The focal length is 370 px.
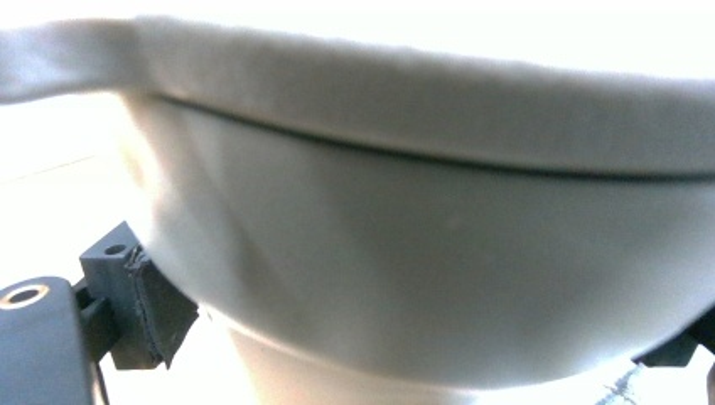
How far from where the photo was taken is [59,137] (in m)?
0.232

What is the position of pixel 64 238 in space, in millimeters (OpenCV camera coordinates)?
(-151, 19, 187)

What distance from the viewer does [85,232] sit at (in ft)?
0.633

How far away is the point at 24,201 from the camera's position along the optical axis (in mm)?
206

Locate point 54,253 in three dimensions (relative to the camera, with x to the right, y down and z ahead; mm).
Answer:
(-150, 25, 179)

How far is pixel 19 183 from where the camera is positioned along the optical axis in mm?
218

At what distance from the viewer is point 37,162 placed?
0.221m

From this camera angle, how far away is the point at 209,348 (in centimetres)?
14.9

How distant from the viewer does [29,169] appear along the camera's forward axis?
0.220 m

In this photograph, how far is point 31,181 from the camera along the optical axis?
0.220 metres

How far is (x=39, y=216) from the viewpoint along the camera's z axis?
7.81 inches
